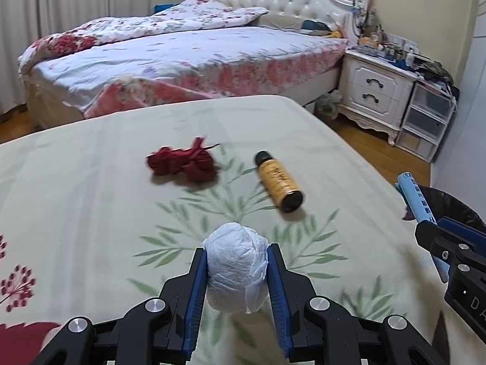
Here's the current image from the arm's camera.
Starting at the orange bottle seen at (279, 182) and applying the offset to the red crumpled wad twice, on which side of the red crumpled wad do you land, right or left?
Options: right | left
Answer: left
To separate the orange bottle seen at (279, 182) from the red crumpled wad by inserting the gripper between them, on which side of the red crumpled wad does it enter in the image, right or left?
Options: right | left
Answer: right
In a depth visualization where nearer surfaces are drawn brighter, which would appear darker, the crumpled white paper ball or the red crumpled wad?
Options: the red crumpled wad | the crumpled white paper ball
Answer: the red crumpled wad
Reading the photo as a north-up map, which of the orange bottle seen at (279, 182) or the crumpled white paper ball would you reach first when walking in from its southern edge?
Options: the crumpled white paper ball | the orange bottle
Answer: the crumpled white paper ball
